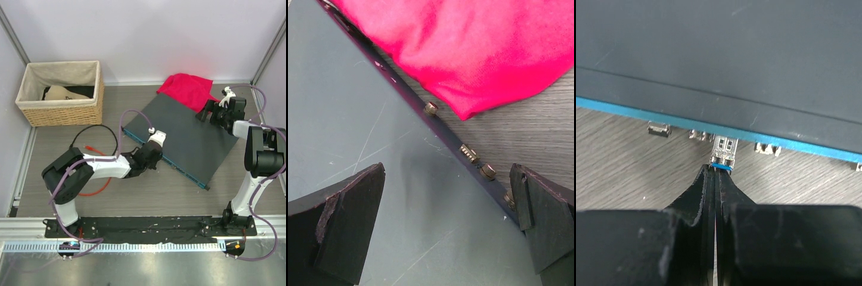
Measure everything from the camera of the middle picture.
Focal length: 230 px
To line the gripper up with the red cloth at (498, 48), it needs to move 4 cm right.
The red cloth at (498, 48) lies ahead of the gripper tips, along the gripper axis, by 8 cm.
